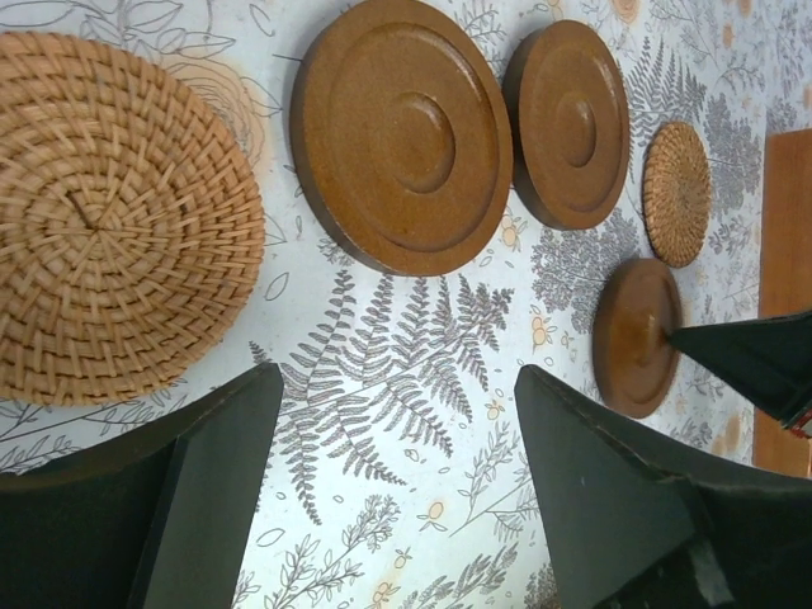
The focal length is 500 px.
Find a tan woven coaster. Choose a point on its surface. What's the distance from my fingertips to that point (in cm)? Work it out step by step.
Where the fingertips would meet: at (396, 373), depth ≈ 14.9 cm
Tan woven coaster: at (133, 231), depth ≈ 14.0 cm
Ahead = object depth − fingertip depth = 14.0 − 14.9 = -0.9 cm
Right of the fingertips ≈ -7.5 cm
Down from the fingertips ≈ -4.2 cm
Straight-line distance = √(ahead² + right² + down²) = √((-0.9)² + (-7.5)² + (-4.2)²) = 8.6 cm
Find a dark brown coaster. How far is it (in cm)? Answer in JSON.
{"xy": [636, 358], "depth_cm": 32.7}
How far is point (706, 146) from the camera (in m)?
0.40
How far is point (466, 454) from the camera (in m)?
0.24
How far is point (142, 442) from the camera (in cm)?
8.6
